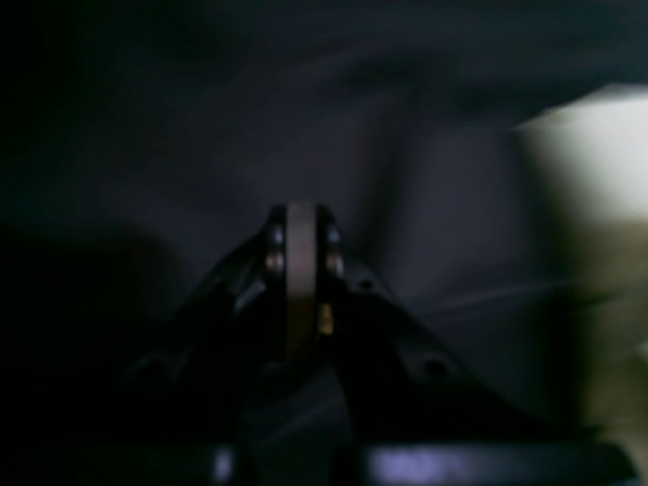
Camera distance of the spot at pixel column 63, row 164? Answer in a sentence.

Along the camera's viewing axis, the spot at pixel column 63, row 164 is 150 millimetres out.

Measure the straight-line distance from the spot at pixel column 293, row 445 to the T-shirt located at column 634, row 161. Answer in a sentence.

As the crow flies, the spot at pixel column 293, row 445 to the T-shirt located at column 634, row 161 is 224 millimetres.

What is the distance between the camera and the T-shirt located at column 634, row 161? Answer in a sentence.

The distance between the lens and the T-shirt located at column 634, row 161 is 201 millimetres.

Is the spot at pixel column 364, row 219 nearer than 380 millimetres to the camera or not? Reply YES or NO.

YES.

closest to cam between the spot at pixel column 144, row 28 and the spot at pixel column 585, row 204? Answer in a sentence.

Checking the spot at pixel column 144, row 28 against the spot at pixel column 585, row 204, the one with less depth is the spot at pixel column 144, row 28.

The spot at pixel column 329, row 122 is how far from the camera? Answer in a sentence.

In camera coordinates, the spot at pixel column 329, row 122 has a depth of 171 millimetres.

